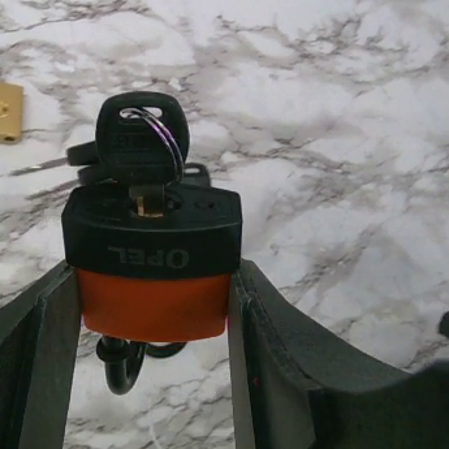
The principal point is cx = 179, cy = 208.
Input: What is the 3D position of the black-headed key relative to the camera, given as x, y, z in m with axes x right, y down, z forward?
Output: (-0.010, -0.019, 0.121)
